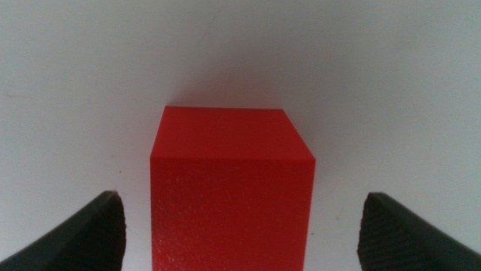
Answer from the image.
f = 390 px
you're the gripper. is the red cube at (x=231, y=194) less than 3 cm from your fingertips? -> Yes.
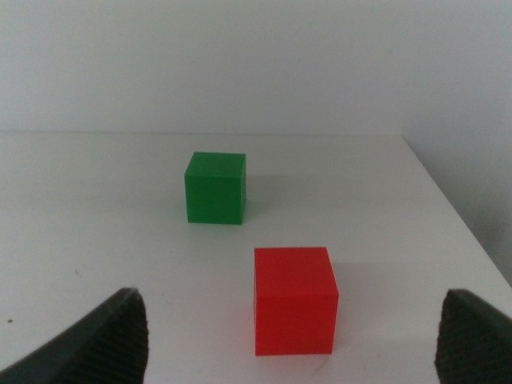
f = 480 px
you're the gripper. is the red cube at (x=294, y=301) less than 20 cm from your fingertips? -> Yes.
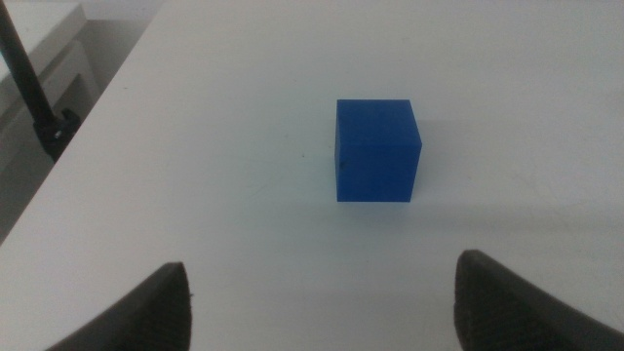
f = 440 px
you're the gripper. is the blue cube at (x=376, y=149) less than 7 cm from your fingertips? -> No.
